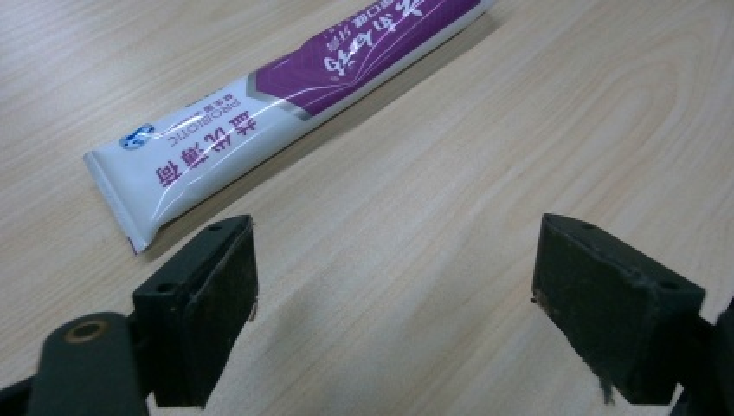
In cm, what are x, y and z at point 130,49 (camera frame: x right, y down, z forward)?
(-11.5, -7.7, 18.2)

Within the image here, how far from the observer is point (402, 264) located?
0.421 feet

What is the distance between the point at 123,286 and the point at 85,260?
1.9 centimetres

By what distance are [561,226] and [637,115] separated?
11.6cm

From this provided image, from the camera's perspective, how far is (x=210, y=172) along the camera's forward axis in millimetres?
130

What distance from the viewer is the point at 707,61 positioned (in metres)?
0.18

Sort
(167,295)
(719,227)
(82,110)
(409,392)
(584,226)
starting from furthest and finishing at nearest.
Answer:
(82,110) > (719,227) > (409,392) > (584,226) > (167,295)

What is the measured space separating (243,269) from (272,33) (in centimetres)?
14.4

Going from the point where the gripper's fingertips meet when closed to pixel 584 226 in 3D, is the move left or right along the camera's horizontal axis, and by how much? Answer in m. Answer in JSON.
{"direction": "right", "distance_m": 0.040}

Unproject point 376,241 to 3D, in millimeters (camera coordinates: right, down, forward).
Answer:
(3, 12, 132)

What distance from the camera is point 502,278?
12.6cm

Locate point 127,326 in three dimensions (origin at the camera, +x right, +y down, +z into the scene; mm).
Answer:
(-39, 19, 61)

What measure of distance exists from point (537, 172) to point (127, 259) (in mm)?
154

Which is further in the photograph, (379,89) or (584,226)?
(379,89)

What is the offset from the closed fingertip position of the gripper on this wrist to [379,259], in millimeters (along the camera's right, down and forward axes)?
(-5, 10, 16)

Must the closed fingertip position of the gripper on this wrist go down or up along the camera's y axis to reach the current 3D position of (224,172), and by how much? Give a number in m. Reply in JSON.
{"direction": "up", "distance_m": 0.020}

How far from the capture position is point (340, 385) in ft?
0.36

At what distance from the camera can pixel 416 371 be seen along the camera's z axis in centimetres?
11.2

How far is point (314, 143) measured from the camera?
6.05 inches

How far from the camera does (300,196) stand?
0.463 ft

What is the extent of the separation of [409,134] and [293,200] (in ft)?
0.18

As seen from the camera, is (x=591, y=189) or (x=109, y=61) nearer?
(x=591, y=189)

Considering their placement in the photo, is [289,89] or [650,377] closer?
[650,377]

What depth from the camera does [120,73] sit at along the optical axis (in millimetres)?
174

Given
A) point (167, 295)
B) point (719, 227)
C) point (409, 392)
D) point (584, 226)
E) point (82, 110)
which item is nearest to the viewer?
point (167, 295)

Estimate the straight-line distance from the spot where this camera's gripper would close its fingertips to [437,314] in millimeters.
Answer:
30

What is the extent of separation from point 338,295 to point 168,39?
0.516 ft
